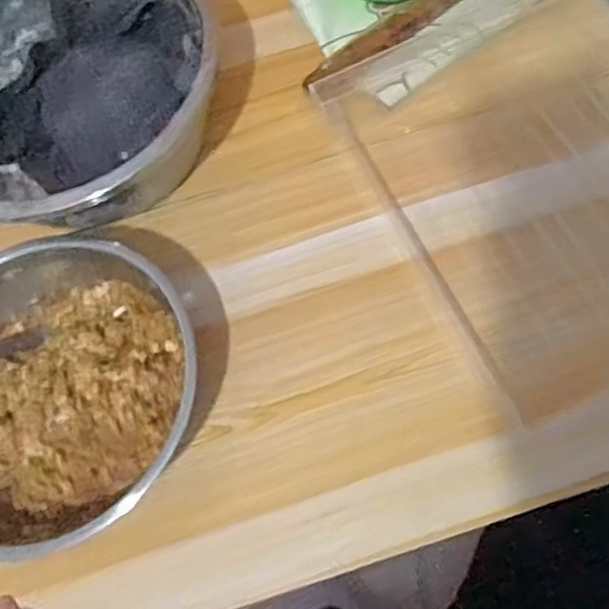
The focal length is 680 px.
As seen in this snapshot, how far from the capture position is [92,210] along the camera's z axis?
0.582 metres

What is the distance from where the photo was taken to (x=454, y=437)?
545mm

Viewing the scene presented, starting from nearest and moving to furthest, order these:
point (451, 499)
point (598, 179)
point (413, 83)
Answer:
point (451, 499) → point (598, 179) → point (413, 83)

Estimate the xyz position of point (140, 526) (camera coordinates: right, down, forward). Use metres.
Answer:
(-0.124, 0.170, 0.561)

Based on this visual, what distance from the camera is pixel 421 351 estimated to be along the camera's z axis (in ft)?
1.846

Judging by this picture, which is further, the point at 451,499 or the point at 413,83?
the point at 413,83

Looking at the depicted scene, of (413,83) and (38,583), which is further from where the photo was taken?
(413,83)

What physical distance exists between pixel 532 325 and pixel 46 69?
0.532 meters

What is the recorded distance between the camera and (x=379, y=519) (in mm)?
528

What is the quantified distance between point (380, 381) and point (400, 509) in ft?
0.328

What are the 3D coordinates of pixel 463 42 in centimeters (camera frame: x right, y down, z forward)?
(15.8, -26.1, 63.9)

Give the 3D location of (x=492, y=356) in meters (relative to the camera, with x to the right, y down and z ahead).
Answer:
(0.157, 0.043, 0.556)

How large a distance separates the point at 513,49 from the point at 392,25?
12.2 cm

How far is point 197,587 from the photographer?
54.4 cm

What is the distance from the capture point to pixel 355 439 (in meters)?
0.568

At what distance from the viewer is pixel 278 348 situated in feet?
1.954

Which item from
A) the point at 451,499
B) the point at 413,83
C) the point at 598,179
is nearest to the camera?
the point at 451,499

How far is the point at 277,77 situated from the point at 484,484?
0.432 metres

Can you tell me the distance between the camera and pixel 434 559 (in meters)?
0.962

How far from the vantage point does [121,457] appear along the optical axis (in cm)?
55.5

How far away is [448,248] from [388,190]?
0.085m

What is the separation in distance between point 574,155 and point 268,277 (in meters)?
0.298

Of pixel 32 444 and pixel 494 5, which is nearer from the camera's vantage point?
pixel 32 444
